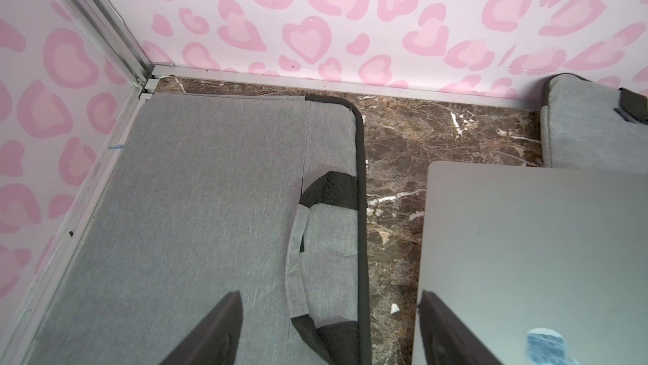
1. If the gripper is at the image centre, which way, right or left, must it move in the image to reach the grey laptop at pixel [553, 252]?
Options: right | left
right
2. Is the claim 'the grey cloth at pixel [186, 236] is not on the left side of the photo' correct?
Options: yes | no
no
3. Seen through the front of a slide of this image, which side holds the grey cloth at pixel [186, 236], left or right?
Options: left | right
left
